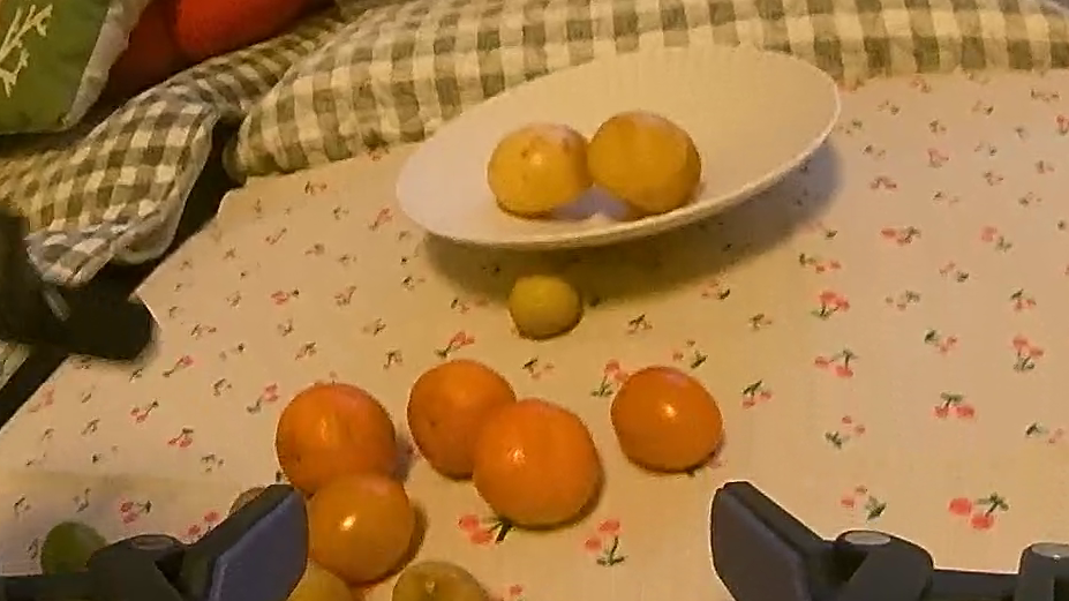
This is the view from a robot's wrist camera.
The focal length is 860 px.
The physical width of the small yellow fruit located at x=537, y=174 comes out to 0.047 m.
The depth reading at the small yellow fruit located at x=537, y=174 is 0.382 m.
